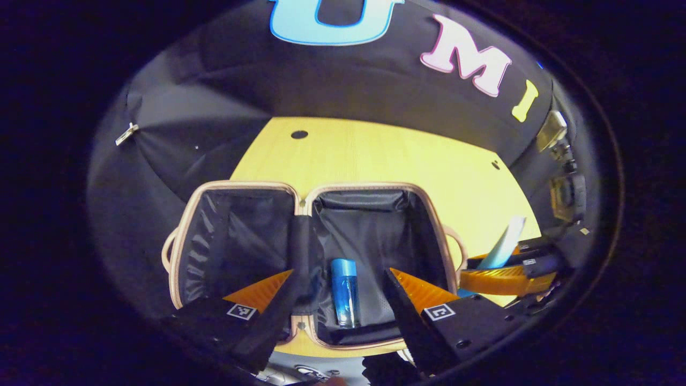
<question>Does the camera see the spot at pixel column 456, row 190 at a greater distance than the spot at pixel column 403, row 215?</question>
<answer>yep</answer>
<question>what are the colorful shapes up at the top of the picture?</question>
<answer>they're big letters, a blue u, a pink m and a yellow i.</answer>
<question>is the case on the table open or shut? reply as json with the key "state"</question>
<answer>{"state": "open"}</answer>
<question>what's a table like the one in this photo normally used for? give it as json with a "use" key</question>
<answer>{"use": "putting things on or working at"}</answer>
